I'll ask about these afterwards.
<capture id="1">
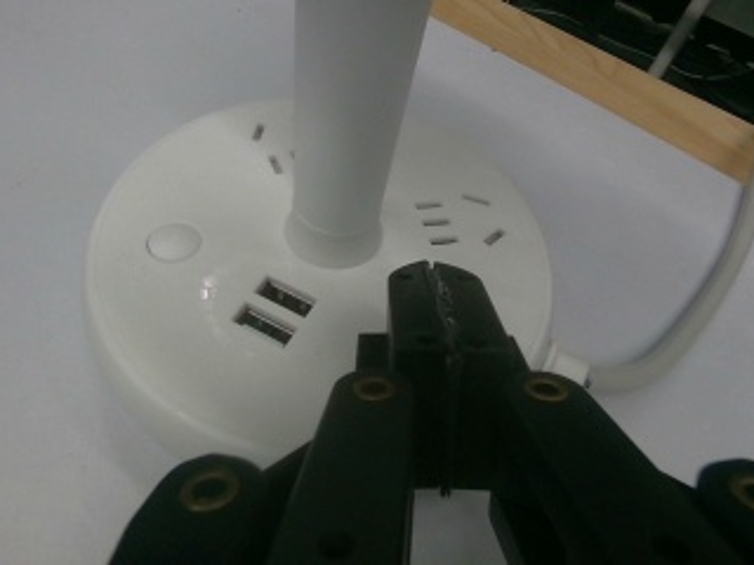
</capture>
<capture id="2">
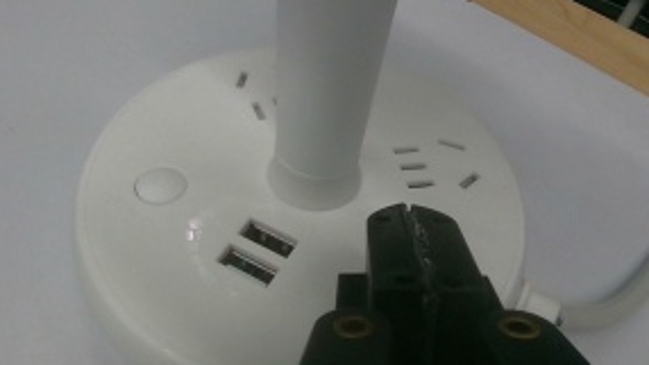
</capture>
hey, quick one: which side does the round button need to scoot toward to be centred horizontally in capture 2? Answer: Right
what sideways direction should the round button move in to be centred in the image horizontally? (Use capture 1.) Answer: Right
